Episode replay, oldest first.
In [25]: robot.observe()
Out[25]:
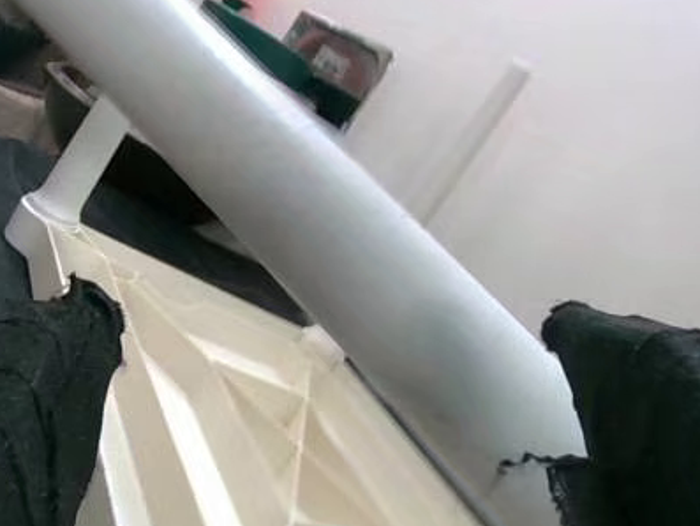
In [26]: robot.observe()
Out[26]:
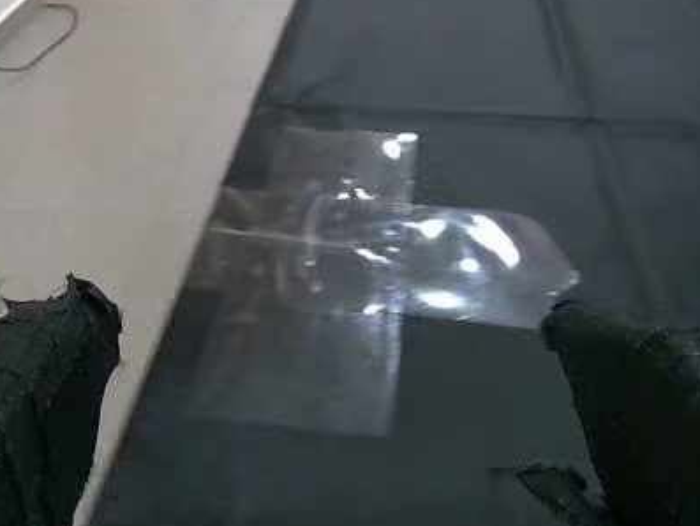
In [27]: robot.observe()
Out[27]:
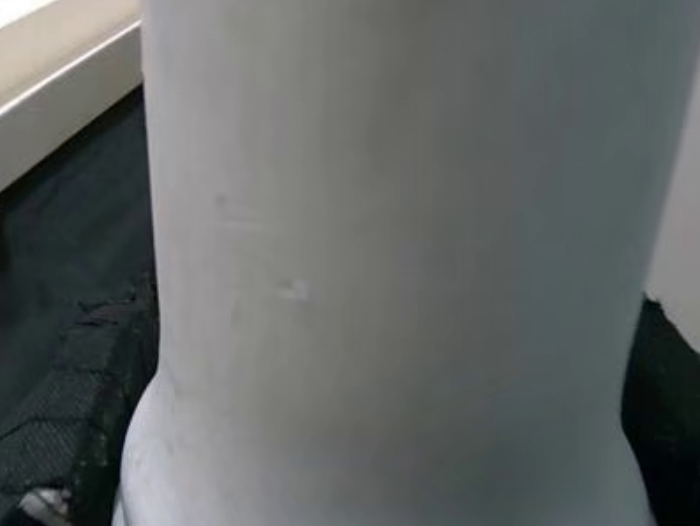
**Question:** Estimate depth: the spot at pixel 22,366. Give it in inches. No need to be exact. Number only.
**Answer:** 9

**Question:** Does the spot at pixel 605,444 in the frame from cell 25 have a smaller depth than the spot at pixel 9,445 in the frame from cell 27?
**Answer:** No

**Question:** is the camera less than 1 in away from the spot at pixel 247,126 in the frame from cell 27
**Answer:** No

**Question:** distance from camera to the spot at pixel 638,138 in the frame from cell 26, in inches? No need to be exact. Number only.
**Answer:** 13

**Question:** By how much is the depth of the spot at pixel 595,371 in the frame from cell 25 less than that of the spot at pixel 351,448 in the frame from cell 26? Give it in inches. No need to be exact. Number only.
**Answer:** 4

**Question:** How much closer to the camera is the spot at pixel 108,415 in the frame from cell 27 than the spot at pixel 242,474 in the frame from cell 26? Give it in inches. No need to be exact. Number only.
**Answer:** 5

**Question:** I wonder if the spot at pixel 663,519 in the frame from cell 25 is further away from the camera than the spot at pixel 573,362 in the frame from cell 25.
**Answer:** No

